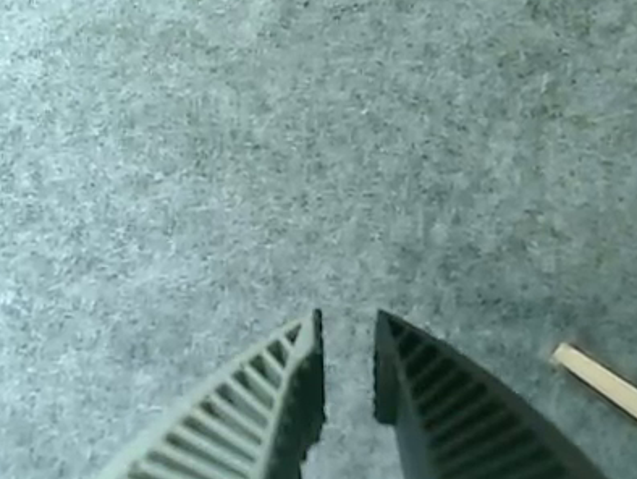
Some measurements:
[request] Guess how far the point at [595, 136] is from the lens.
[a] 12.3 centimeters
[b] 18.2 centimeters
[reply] b
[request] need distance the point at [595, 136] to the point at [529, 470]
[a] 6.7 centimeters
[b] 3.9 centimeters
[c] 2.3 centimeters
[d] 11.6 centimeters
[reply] d
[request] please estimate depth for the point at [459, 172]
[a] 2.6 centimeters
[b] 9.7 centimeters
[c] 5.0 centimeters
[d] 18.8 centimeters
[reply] d
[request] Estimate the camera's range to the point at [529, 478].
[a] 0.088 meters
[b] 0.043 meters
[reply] a
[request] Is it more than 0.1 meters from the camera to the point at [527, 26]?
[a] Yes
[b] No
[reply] a
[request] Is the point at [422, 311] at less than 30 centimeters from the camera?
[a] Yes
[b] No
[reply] a
